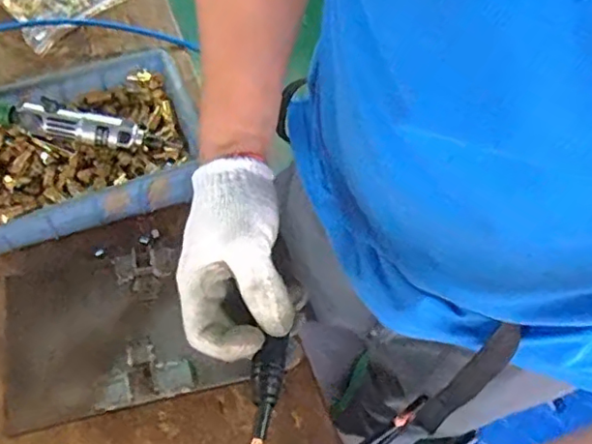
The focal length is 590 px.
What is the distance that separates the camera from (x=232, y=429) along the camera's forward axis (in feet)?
2.016

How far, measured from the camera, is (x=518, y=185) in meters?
0.330

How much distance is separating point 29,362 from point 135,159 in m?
0.271

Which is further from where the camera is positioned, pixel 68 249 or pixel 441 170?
pixel 68 249

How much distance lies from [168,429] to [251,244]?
0.310m

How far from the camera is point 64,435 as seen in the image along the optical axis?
0.583 metres

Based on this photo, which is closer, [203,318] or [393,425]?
[203,318]

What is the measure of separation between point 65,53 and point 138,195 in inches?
13.65

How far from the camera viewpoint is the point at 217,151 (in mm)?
426

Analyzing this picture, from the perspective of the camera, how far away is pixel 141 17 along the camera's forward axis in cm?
92.9

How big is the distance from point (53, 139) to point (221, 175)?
0.401m

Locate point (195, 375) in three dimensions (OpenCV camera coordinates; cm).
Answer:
(-10.8, 16.3, 61.5)

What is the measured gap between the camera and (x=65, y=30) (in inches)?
34.33

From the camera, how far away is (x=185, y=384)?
60.9cm

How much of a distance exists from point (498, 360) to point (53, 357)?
1.468 ft

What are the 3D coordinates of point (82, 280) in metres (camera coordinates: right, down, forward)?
(-0.255, 0.069, 0.674)

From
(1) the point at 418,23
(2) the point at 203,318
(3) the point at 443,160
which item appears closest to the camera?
(1) the point at 418,23

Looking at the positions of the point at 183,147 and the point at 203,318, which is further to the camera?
the point at 183,147

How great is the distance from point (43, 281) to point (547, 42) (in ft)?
1.950

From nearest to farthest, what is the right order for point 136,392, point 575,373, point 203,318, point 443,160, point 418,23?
1. point 418,23
2. point 443,160
3. point 203,318
4. point 575,373
5. point 136,392

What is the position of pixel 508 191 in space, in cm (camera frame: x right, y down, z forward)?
(11.2, -1.7, 33.7)

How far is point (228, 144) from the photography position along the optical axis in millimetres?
426

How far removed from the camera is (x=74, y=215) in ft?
2.162
